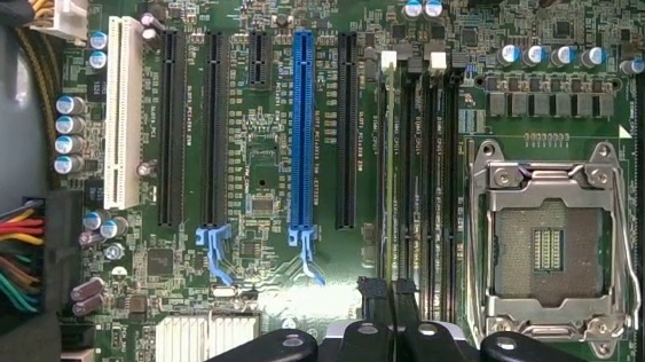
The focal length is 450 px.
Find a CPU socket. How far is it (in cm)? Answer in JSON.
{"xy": [551, 266], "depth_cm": 21.4}
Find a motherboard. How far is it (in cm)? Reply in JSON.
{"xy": [391, 111], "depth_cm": 21.2}
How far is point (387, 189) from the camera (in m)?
0.214
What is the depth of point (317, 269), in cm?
21.5
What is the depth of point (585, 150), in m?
0.219
